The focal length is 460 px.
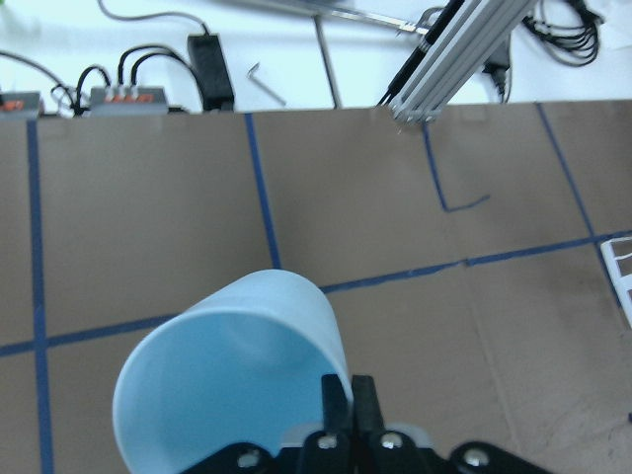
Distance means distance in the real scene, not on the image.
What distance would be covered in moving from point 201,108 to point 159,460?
549 mm

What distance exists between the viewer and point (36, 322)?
43.5 centimetres

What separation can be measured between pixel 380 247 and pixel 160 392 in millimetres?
418

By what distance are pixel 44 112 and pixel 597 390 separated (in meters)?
0.767

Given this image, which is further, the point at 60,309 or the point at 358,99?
the point at 358,99

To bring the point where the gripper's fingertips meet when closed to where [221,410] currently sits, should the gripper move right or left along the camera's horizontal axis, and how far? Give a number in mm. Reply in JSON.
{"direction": "left", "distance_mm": 55}

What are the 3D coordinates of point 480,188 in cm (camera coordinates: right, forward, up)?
(23.1, 65.4, 7.3)

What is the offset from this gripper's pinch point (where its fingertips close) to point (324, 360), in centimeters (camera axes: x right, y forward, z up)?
(-1.0, 4.3, 0.3)

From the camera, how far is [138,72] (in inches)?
24.66

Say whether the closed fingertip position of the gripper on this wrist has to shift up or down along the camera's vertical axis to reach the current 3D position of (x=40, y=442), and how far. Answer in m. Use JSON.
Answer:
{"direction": "down", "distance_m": 0.123}

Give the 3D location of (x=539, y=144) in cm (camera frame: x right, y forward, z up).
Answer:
(34.8, 72.0, 14.8)

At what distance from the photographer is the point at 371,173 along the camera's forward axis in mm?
607

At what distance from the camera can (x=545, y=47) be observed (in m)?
0.926

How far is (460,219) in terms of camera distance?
0.625m

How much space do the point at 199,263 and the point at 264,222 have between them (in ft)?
0.291

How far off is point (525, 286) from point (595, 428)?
19.3 centimetres

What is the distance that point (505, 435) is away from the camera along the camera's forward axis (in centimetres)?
53.4

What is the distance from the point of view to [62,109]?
549 millimetres

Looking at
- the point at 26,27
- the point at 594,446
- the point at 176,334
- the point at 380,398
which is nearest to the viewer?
the point at 176,334

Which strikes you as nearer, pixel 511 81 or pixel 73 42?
pixel 73 42

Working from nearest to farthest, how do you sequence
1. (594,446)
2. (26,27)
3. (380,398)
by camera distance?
1. (380,398)
2. (594,446)
3. (26,27)

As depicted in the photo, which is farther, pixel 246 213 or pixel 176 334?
pixel 246 213

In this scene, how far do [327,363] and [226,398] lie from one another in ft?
0.157

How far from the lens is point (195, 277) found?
49.3cm

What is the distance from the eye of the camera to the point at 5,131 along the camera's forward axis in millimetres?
487

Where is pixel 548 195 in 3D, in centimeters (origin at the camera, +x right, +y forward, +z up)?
(34.7, 69.0, 6.6)

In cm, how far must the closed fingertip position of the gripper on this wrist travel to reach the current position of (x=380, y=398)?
37.0
